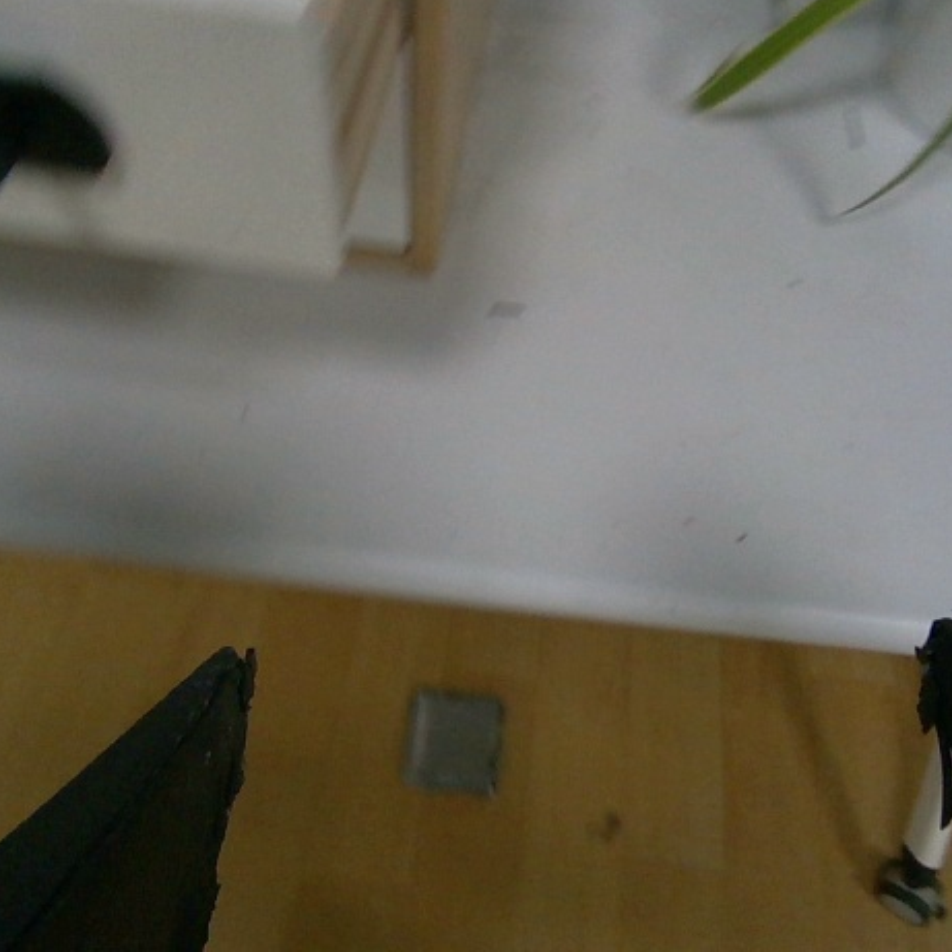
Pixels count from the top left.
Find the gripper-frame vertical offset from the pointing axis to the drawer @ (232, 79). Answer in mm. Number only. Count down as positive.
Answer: -54
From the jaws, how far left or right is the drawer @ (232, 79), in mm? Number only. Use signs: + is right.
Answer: -62
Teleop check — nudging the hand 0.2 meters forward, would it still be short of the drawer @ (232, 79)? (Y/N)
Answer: N
